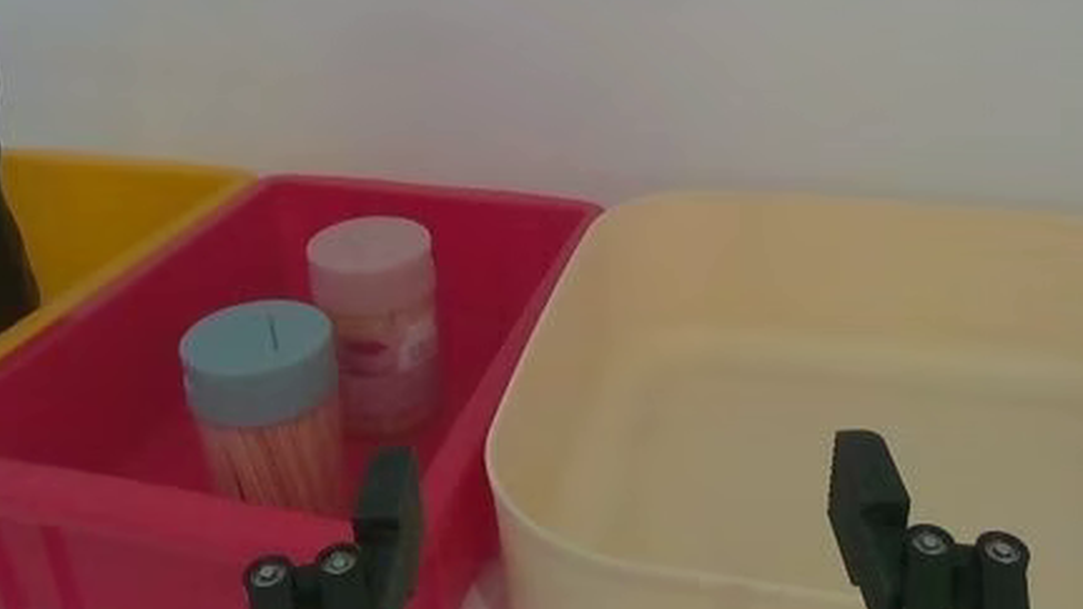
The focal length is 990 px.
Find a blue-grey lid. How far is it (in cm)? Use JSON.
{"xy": [259, 359], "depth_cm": 31.9}
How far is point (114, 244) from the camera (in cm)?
53.1
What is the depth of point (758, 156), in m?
0.523
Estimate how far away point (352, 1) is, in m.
0.532
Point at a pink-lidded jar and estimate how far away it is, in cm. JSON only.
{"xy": [369, 264], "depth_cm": 38.4}
